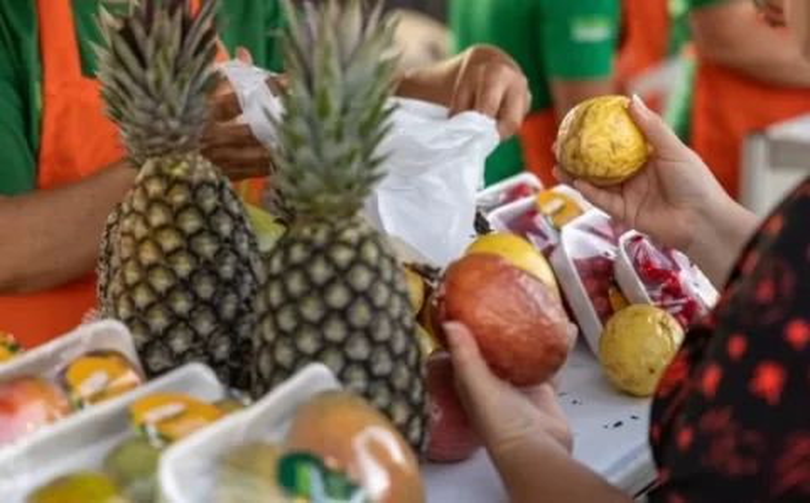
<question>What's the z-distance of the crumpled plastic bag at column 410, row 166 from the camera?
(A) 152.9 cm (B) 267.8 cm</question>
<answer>A</answer>
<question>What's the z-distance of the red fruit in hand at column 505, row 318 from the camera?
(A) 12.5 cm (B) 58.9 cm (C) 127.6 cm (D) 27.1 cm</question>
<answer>C</answer>
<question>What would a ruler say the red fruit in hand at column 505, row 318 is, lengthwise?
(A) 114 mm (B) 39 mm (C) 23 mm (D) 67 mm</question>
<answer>A</answer>
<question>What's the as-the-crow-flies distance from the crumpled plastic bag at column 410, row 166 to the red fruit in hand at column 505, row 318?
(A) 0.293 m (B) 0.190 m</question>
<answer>A</answer>
